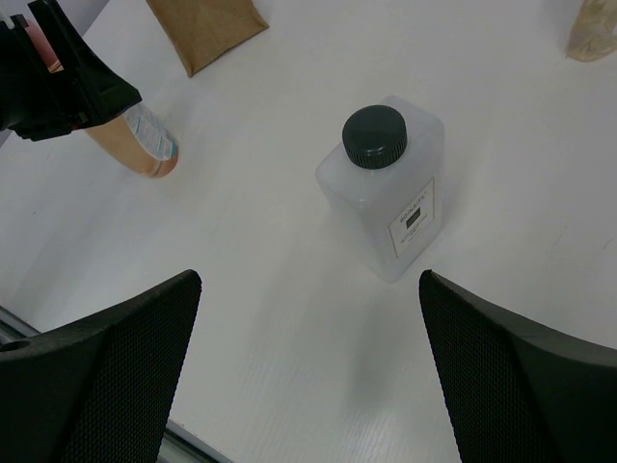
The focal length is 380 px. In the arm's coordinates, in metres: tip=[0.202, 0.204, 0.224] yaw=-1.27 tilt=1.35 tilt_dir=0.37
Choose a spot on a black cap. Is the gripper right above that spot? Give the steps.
Black cap: pixel (375, 137)
Where the gripper would land: (387, 353)
Gap right in the picture ≈ 0.027 m (as if seen from straight overhead; perspective puts the point's pixel left of the landing spot)
Gap up in the picture ≈ 0.086 m
Picture right, in the arm's axes = (cos(yaw), sin(yaw)) = (cos(-1.27), sin(-1.27)) = (0.296, -0.955)
Picture up, in the arm's axes = (-sin(yaw), cos(yaw)) = (0.955, 0.296)
Move = gap right * picture right + gap up * picture up = 0.027 * (0.296, -0.955) + 0.086 * (0.955, 0.296) = (0.090, 0.000) m
Goal = tip + move = (0.202, 0.204) + (0.090, 0.000) = (0.292, 0.204) m
Length of the move = sqrt(0.090^2 + 0.000^2) = 0.090 m
Lined up (within 0.02 m)? 0.090 >= 0.02, so no
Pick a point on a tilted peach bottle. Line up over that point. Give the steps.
Tilted peach bottle: pixel (135, 141)
Where the gripper would land: (387, 353)
Gap right in the picture ≈ -0.261 m
Gap up in the picture ≈ 0.240 m
Picture right, in the arm's axes = (cos(yaw), sin(yaw)) = (cos(-1.27), sin(-1.27)) = (0.296, -0.955)
Picture up, in the arm's axes = (-sin(yaw), cos(yaw)) = (0.955, 0.296)
Move = gap right * picture right + gap up * picture up = -0.261 * (0.296, -0.955) + 0.240 * (0.955, 0.296) = (0.152, 0.320) m
Goal = tip + move = (0.202, 0.204) + (0.152, 0.320) = (0.354, 0.524) m
Length of the move = sqrt(0.152^2 + 0.320^2) = 0.354 m
Lined up to begin with (within 0.02 m)? 0.354 >= 0.02, so no
